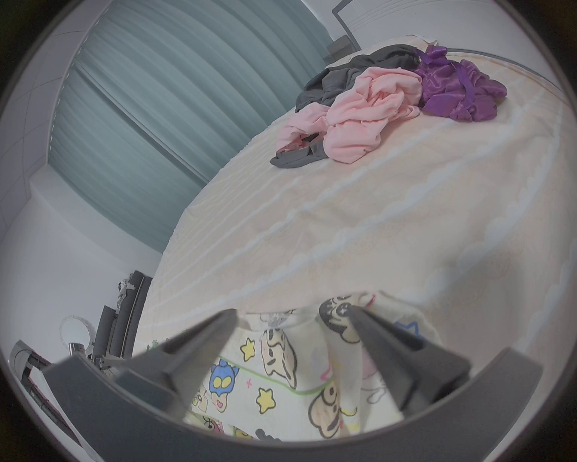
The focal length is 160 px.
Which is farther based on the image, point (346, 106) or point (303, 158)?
point (303, 158)

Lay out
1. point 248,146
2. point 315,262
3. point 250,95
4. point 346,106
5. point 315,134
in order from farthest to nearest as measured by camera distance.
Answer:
point 250,95 → point 248,146 → point 315,134 → point 346,106 → point 315,262

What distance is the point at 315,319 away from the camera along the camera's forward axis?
10.6cm

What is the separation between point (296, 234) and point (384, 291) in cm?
12.1

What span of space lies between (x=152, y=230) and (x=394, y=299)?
8.370 ft

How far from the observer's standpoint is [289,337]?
0.10m

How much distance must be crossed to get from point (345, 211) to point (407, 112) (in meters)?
0.20

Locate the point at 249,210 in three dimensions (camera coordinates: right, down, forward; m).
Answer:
(-0.081, -0.044, 0.324)

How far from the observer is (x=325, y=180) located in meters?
0.22

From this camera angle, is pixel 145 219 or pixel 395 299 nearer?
pixel 395 299

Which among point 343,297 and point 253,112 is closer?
point 343,297

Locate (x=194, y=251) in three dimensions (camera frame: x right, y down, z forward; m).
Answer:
(-0.290, 0.062, 0.437)

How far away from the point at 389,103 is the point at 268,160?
1.184ft

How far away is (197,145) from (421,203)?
1.64 meters

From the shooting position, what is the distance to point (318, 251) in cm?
16.3

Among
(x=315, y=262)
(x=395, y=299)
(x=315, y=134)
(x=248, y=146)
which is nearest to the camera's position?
(x=395, y=299)

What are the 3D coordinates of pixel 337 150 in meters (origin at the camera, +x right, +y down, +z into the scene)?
(0.073, -0.119, 0.207)

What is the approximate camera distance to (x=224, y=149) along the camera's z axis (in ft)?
4.22

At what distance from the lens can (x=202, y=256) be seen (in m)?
0.37

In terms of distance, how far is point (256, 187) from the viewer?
0.38 metres

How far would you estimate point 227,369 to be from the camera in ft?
0.38

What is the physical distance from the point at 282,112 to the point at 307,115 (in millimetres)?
1212

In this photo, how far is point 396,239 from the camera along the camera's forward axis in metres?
0.12
